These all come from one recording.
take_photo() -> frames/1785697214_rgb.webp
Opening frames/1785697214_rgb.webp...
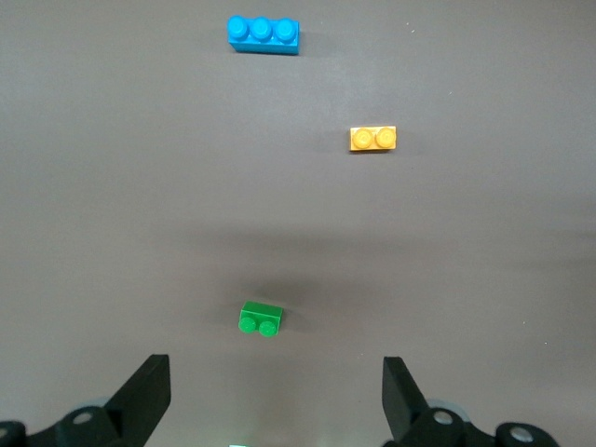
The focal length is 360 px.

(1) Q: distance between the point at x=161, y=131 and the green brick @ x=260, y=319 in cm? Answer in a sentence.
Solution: The green brick @ x=260, y=319 lies at a distance from the point at x=161, y=131 of about 32 cm.
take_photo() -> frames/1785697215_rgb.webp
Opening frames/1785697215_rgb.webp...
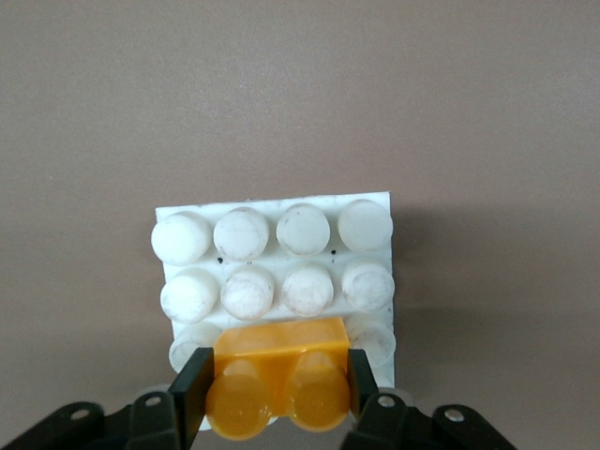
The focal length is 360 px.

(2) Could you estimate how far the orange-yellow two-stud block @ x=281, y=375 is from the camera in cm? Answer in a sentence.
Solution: Measured from the camera, the orange-yellow two-stud block @ x=281, y=375 is 15 cm away.
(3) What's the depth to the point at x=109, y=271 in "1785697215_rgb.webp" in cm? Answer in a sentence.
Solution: The z-distance from the camera to the point at x=109, y=271 in "1785697215_rgb.webp" is 21 cm.
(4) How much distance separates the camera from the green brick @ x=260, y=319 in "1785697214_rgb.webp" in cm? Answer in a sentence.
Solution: By my estimate, the green brick @ x=260, y=319 in "1785697214_rgb.webp" is 56 cm from the camera.
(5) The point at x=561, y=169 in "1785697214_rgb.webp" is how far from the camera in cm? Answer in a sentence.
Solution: Measured from the camera, the point at x=561, y=169 in "1785697214_rgb.webp" is 53 cm away.
